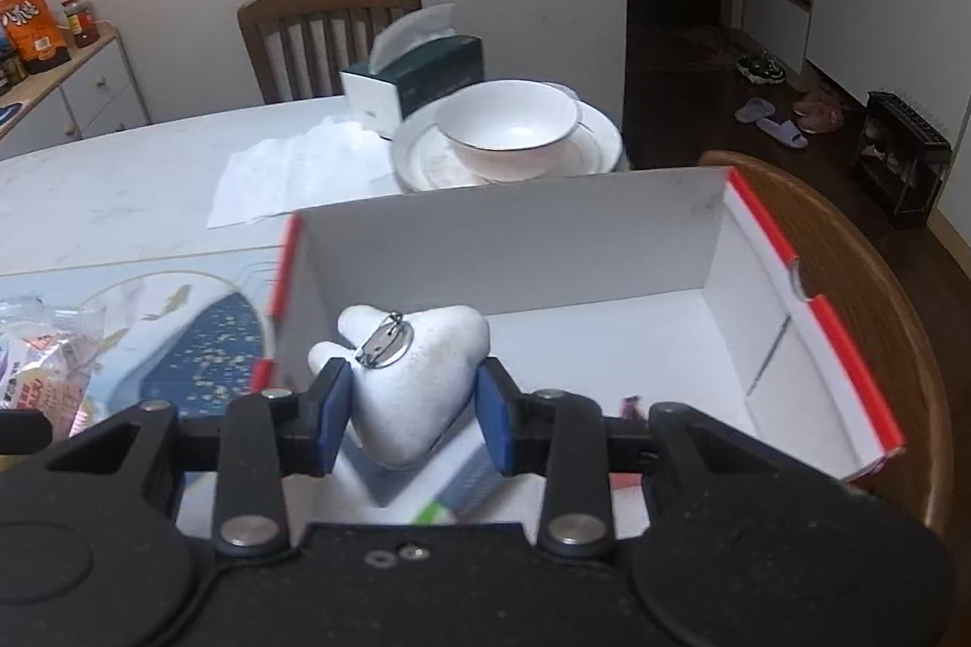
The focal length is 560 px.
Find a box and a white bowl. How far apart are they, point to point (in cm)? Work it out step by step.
Box: at (446, 66), depth ≈ 59.0 cm
White bowl: at (508, 129), depth ≈ 46.7 cm
Gap in the image plane ≈ 10.7 cm
Depth gap = 59.0 - 46.7 = 12.3 cm
Total distance = sqrt(gap in the image plane^2 + depth gap^2) = sqrt(10.7^2 + 12.3^2) = 16.3 cm
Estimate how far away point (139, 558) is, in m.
0.046
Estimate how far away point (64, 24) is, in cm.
116.4
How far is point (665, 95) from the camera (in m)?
2.199
